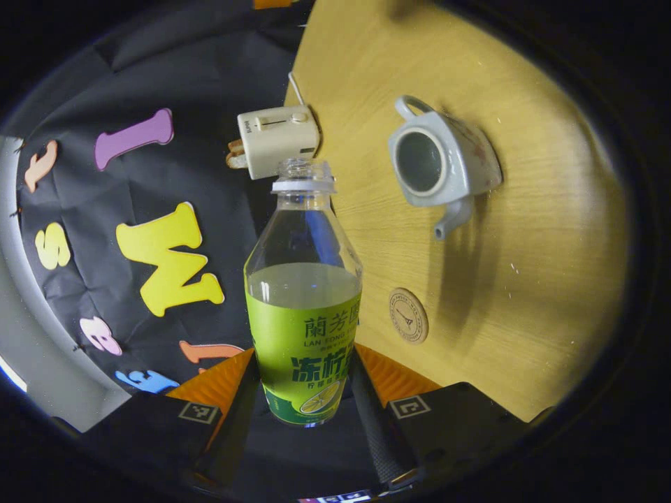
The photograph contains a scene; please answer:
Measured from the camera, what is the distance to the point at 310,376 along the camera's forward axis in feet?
0.318

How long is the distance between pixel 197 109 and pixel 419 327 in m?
0.831

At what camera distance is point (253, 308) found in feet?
0.309

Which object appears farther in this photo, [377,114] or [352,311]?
[377,114]

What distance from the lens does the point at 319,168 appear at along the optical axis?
0.320 feet

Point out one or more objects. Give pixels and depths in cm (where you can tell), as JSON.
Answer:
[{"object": "teapot", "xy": [443, 168]}, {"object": "round coaster", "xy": [408, 316], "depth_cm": 28.9}, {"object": "water bottle", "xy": [303, 293]}]

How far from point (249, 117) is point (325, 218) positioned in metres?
0.385

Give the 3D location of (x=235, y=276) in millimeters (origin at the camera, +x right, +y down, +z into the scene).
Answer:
(-281, 83, 586)

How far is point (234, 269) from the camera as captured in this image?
0.580 meters

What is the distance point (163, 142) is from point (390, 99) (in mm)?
660

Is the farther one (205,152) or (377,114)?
(205,152)

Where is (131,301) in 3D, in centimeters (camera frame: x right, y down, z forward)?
(-68.3, 19.4, 50.2)

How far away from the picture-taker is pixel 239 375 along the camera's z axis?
9.2 cm

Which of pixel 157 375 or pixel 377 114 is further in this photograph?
pixel 157 375

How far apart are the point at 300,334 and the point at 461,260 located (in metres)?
0.164

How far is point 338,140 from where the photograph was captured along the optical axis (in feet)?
1.077

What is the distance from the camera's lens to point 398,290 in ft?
1.002

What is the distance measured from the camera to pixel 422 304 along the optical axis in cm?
25.4
